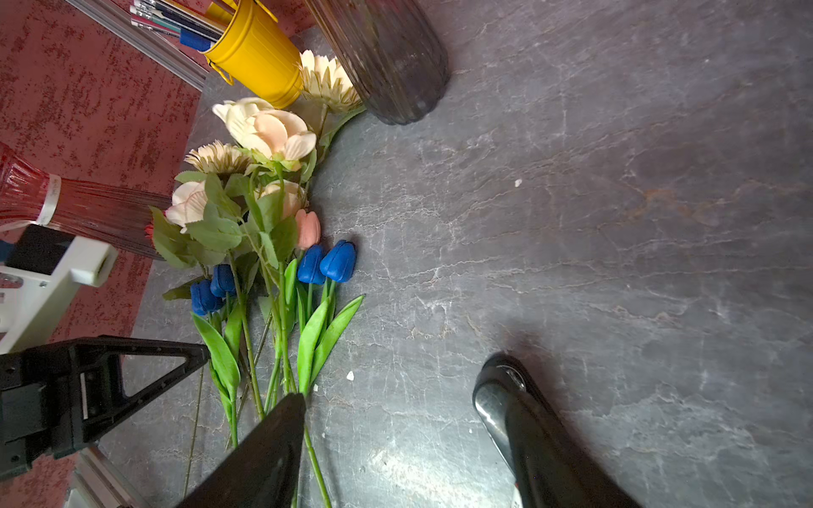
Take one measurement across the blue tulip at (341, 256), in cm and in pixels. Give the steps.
Physical size ≈ 4.1 cm
Opposite edges: (331, 278), (349, 242)
Apparent size = sqrt((349 - 331)^2 + (278 - 242)^2) = 40 px
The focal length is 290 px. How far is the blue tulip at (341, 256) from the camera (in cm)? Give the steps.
Distance from the camera = focal length * physical size / apparent size = 290 * 4.1 / 40 = 29.7 cm
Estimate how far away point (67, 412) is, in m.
0.182
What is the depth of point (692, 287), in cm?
18.9
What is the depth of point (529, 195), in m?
0.251
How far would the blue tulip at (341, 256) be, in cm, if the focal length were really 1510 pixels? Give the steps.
Distance from the camera = focal length * physical size / apparent size = 1510 * 4.1 / 40 = 154.8 cm
